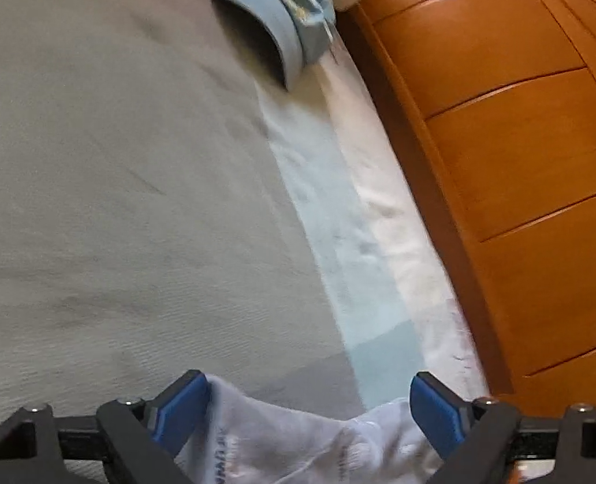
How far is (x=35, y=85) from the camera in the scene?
0.149 metres

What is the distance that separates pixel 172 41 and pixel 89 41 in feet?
0.265

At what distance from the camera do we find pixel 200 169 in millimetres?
231

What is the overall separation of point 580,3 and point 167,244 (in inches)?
42.01

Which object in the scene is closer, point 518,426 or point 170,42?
point 518,426

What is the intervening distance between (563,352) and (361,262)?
1.721 ft

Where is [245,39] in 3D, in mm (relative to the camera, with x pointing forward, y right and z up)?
(371, -49, 190)

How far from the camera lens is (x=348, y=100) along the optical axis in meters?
0.622

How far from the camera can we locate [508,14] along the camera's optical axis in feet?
2.508

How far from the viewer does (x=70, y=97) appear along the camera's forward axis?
0.165 metres

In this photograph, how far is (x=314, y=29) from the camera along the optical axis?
0.439 m

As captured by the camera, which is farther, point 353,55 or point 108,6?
point 353,55

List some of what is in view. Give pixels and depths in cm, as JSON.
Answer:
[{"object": "orange wooden headboard", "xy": [546, 165], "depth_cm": 70.2}, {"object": "sweatshirt", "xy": [304, 448], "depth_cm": 18.2}]

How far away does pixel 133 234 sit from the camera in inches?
6.71

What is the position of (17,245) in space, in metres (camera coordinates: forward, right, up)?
(0.122, -0.093, 0.001)

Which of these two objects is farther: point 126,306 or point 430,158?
point 430,158

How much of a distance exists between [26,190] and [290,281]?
0.548 ft

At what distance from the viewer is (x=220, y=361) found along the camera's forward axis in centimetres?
18.3
